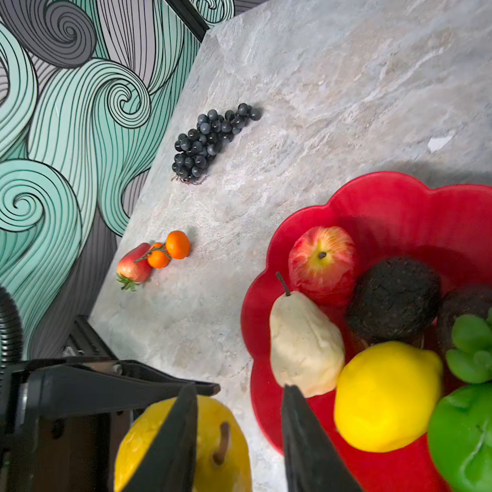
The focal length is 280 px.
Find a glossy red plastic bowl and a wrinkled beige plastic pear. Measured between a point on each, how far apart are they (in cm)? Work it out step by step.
Glossy red plastic bowl: pixel (472, 229), depth ~ 21.1 cm
Wrinkled beige plastic pear: pixel (308, 347), depth ~ 21.7 cm
Difference across the image ~ 15.1 cm
Depth difference = 21.7 - 21.1 = 0.6 cm
Distance = sqrt(difference across the image**2 + depth difference**2) = sqrt(15.1**2 + 0.6**2) = 15.1 cm
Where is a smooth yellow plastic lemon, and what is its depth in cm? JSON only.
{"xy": [387, 397], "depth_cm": 18.7}
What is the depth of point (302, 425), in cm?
7.5
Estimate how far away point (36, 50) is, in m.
0.514
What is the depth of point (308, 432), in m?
0.072
